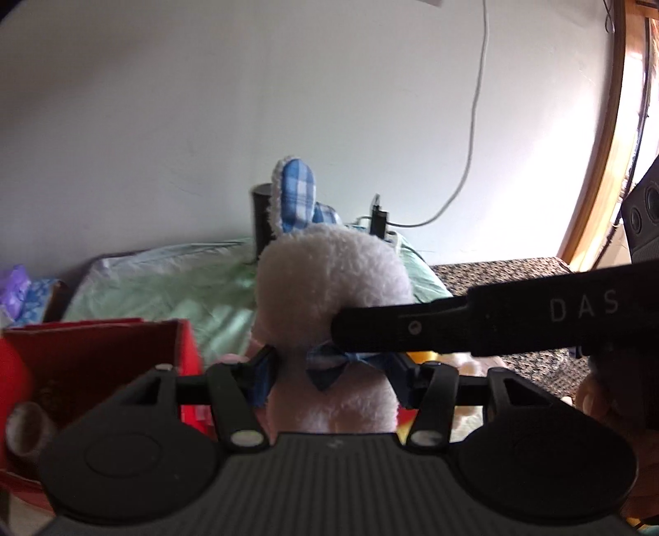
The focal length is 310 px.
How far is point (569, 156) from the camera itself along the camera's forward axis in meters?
0.826

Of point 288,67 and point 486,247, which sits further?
point 486,247

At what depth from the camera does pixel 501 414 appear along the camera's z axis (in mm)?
64

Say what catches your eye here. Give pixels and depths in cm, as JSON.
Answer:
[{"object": "white plush rabbit", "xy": [329, 289], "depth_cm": 12.6}, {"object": "red box", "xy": [103, 359], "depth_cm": 27.0}]

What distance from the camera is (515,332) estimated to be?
7.2 centimetres

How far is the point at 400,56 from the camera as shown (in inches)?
21.25

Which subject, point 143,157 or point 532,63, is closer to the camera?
point 143,157

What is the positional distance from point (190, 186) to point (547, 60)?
106.0 cm

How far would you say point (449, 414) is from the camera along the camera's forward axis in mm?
70

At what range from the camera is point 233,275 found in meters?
0.560

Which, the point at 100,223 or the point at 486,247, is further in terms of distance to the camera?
the point at 486,247

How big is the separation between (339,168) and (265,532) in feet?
2.245

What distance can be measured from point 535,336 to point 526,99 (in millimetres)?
938

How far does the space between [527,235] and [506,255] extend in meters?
0.121

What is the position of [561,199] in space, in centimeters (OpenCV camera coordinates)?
(85.4, -28.8, 93.3)

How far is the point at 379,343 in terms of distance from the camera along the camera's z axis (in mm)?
110

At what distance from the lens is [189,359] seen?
0.885ft

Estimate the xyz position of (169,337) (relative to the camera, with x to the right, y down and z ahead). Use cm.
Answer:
(-17.9, 6.6, 28.2)
